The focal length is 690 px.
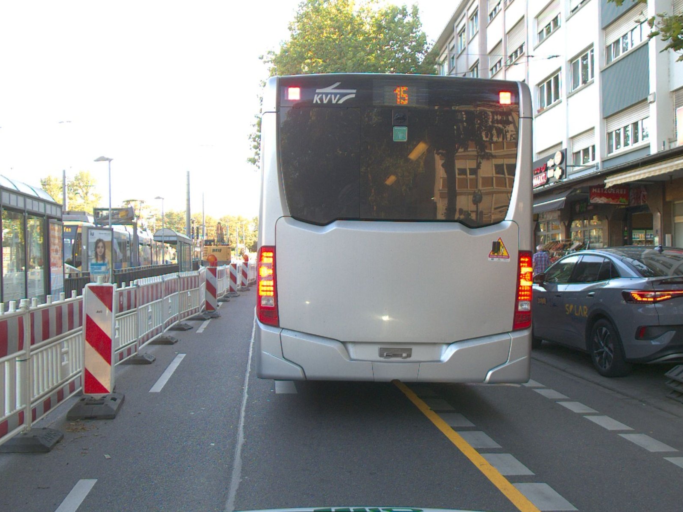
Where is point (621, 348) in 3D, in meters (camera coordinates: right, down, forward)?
(3.45, 1.09, 8.55)

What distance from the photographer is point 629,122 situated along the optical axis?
2136 cm

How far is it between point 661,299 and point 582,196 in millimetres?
16992

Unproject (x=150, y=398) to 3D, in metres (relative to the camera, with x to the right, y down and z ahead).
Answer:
(-2.00, 1.42, 7.19)

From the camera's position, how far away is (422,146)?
6019 millimetres

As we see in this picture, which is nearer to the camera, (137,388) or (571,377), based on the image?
(137,388)

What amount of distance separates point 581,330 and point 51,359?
6.98 m

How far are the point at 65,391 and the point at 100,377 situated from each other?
400mm

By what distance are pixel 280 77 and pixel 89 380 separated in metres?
3.31

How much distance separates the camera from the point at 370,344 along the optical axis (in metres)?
6.00

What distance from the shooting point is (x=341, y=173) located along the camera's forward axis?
6.07m

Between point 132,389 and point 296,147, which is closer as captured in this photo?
point 296,147

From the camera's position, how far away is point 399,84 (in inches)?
243

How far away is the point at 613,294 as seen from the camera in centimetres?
878

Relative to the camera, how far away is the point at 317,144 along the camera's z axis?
6067mm

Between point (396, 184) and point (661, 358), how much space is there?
4.25m

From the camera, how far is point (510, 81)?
6163 millimetres

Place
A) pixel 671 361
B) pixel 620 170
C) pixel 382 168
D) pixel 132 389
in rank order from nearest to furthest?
1. pixel 382 168
2. pixel 132 389
3. pixel 671 361
4. pixel 620 170

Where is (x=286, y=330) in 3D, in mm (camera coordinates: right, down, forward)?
(-485, 623, 6056)

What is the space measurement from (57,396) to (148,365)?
2912 millimetres

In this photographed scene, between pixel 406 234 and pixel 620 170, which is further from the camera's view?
pixel 620 170

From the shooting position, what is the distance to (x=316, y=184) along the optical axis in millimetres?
6069

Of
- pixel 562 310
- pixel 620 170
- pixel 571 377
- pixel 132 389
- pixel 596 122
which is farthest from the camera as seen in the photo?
pixel 596 122
